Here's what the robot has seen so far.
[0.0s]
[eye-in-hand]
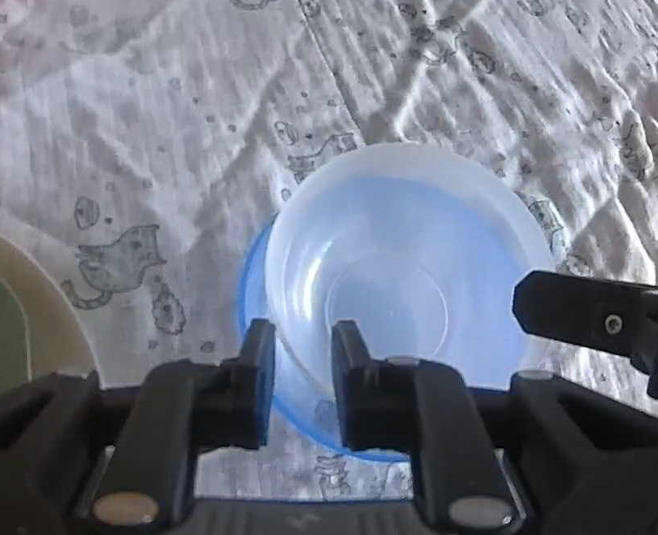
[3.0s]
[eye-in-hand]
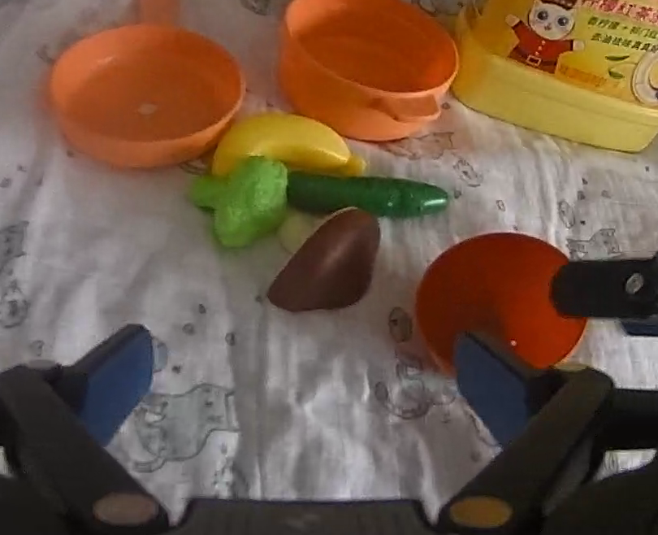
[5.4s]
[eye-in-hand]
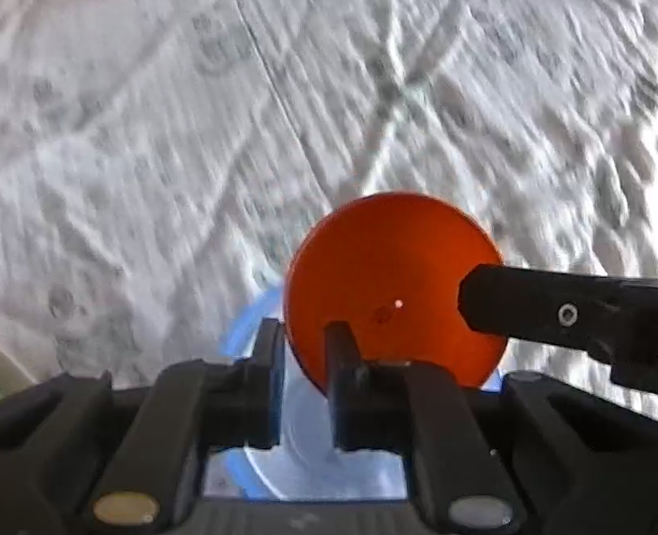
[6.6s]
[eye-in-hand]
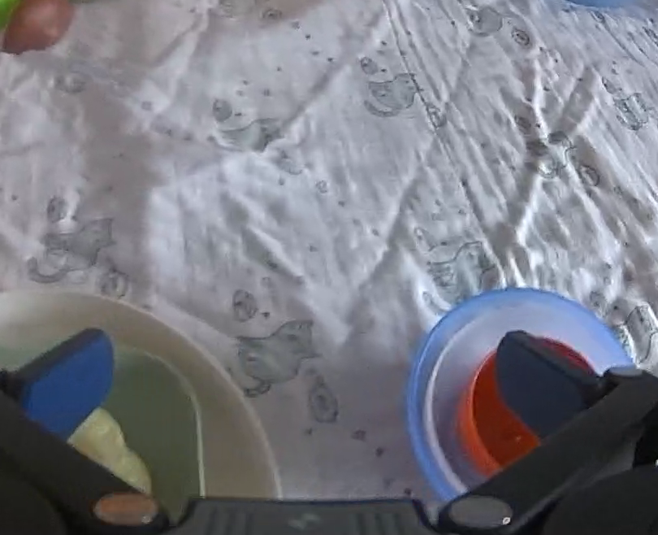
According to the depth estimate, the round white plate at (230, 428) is 22.4 centimeters from the camera.
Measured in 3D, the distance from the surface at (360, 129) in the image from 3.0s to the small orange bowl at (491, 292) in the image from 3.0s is 10.7 centimeters.
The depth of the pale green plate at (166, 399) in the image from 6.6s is 22.9 centimeters.
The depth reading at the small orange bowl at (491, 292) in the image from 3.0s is 22.2 centimeters.
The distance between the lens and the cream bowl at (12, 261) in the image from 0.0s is 20.8 centimeters.
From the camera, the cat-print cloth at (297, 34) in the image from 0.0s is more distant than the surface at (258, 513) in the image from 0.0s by 24.6 centimeters.
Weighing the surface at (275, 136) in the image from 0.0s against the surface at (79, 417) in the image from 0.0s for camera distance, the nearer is the surface at (79, 417) in the image from 0.0s.
